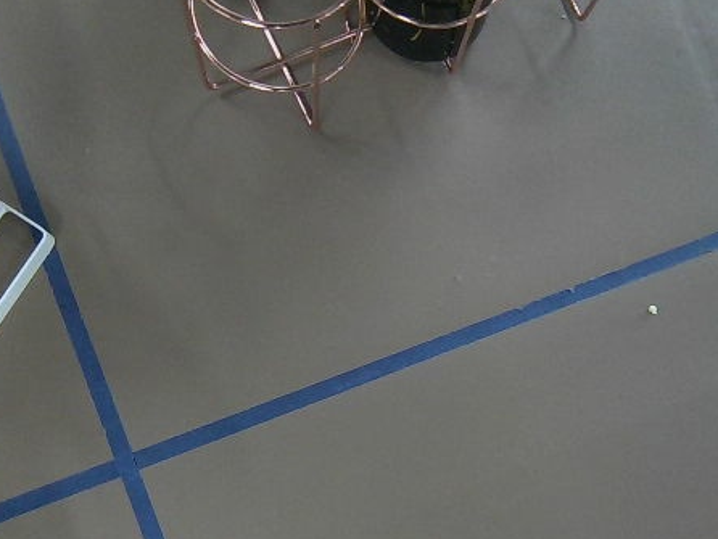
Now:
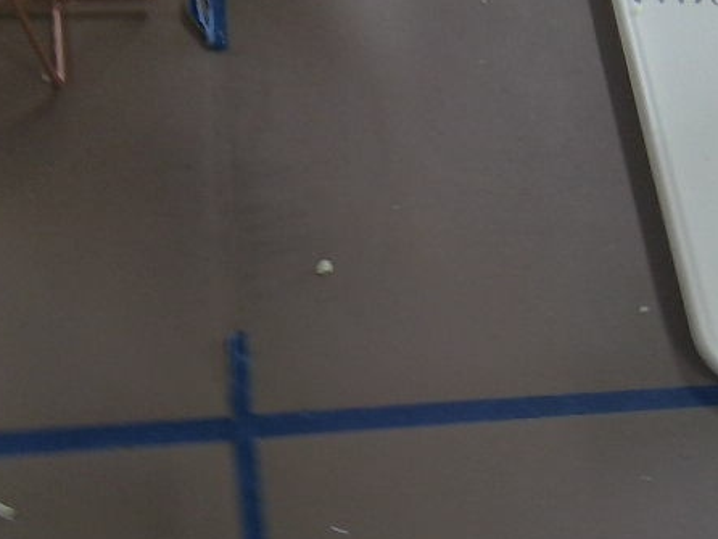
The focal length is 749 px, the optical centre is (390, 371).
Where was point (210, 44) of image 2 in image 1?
out of view
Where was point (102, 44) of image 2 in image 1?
out of view
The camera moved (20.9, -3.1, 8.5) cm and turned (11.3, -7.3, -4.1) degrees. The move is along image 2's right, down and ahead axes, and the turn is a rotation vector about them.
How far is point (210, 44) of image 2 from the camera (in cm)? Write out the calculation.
Match in image 1: out of view, so can't triangulate
Depth by eye ≈ 39.8 cm
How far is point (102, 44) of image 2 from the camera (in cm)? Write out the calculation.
Match in image 1: out of view, so can't triangulate
Depth by eye ≈ 39.4 cm
